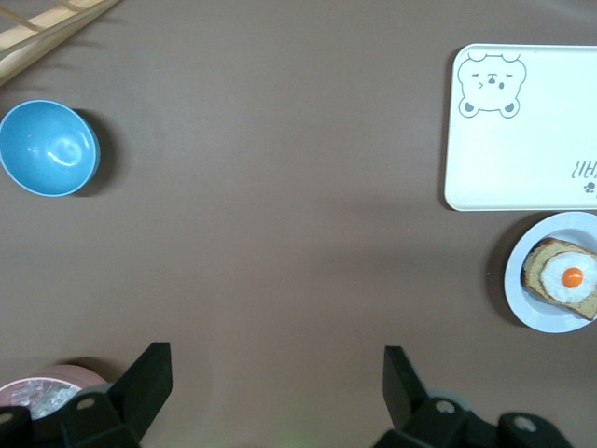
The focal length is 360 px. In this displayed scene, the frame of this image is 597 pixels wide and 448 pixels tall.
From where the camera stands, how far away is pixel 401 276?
63.9cm

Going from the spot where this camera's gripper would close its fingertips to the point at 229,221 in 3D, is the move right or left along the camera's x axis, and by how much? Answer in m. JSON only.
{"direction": "left", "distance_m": 0.108}

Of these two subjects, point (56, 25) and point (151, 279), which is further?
point (151, 279)

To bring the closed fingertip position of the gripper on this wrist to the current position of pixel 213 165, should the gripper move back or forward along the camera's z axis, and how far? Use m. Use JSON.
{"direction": "forward", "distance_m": 0.418}

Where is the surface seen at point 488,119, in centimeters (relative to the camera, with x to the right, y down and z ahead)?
(31.1, -18.0, 59.7)

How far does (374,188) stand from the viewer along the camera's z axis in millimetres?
607

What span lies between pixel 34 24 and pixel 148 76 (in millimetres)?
147

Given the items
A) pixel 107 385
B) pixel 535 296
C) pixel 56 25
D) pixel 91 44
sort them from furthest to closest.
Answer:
pixel 535 296 > pixel 107 385 > pixel 91 44 > pixel 56 25

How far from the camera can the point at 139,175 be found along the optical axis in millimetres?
577

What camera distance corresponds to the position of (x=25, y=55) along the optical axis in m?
0.52

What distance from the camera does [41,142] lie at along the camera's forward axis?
0.54 meters

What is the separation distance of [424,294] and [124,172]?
0.55 m

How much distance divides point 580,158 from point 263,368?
26.24 inches

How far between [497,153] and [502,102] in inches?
3.28

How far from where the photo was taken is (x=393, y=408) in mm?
134

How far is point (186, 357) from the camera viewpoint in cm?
63.8

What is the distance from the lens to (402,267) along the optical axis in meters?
0.64

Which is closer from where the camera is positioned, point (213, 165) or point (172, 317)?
point (213, 165)

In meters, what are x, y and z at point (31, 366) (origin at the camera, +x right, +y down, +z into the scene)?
(-0.468, 0.240, 0.622)

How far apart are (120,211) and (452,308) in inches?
23.64

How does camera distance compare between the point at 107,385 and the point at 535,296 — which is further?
the point at 535,296

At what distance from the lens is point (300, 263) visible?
622 mm

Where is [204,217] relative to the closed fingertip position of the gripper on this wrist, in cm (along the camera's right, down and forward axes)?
(-14.9, -7.9, 43.2)

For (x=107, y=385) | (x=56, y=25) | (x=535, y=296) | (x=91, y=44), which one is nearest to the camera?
(x=56, y=25)

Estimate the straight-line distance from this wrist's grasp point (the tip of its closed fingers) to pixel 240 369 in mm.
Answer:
531

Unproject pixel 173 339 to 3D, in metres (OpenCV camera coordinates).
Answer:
(-0.225, 0.195, 0.631)
